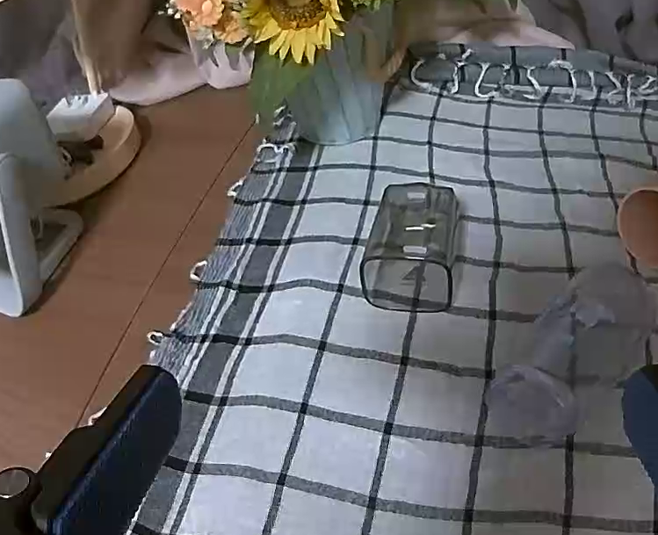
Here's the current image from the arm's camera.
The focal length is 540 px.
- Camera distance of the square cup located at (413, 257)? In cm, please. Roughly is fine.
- 37 cm
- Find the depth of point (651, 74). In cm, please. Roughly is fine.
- 53 cm
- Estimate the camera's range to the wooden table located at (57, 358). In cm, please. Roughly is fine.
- 43 cm
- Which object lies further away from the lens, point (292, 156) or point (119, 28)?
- Point (119, 28)
